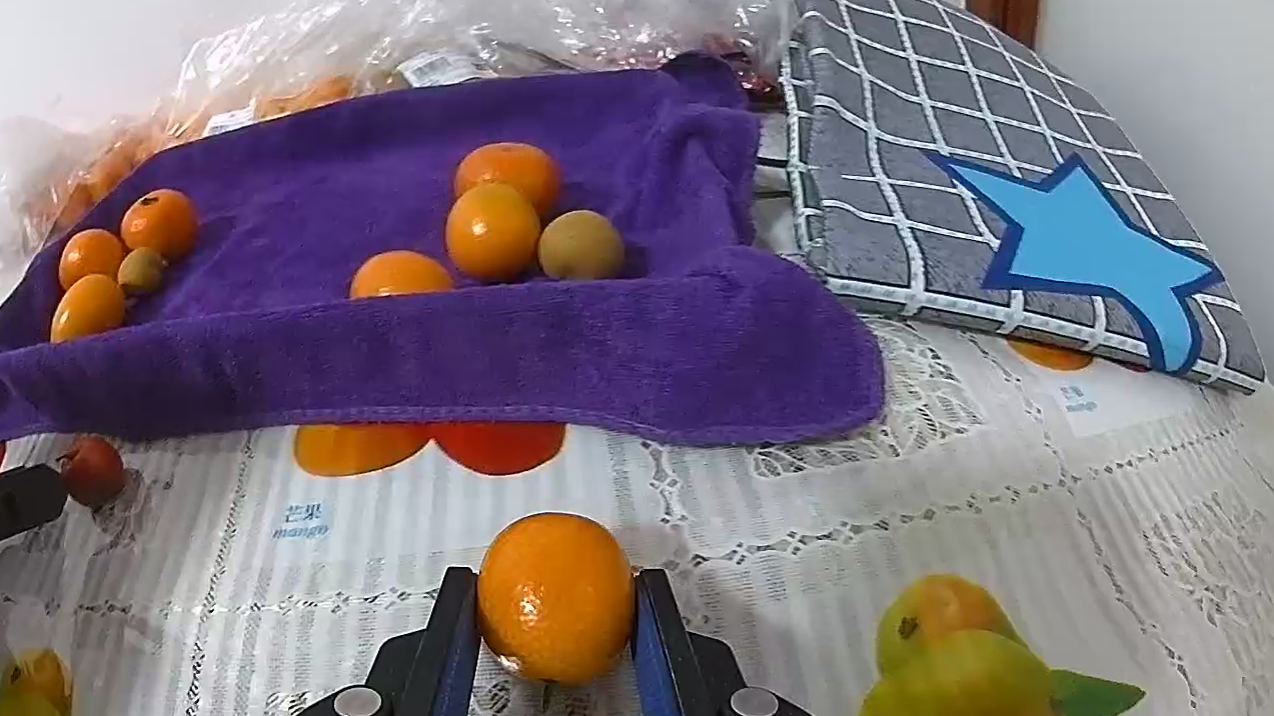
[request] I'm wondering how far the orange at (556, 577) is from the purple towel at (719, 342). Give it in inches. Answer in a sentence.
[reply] That's roughly 2.9 inches.
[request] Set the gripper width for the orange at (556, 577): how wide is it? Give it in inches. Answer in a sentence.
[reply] I'd put it at 1.1 inches.
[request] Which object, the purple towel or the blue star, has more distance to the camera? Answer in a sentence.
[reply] The blue star is deeper.
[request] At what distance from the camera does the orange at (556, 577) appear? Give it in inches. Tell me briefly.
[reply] Around 4.1 inches.
